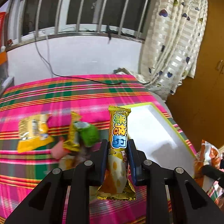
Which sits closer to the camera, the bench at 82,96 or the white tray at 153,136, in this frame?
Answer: The white tray, it seems.
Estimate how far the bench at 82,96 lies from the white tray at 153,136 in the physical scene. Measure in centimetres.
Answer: Looks like 28.0 cm.
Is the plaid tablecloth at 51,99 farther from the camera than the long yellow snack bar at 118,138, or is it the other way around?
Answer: The plaid tablecloth, by depth.
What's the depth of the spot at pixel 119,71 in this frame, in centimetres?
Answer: Roughly 69.9 cm.
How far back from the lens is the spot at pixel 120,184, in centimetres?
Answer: Somewhere near 8.1 cm.
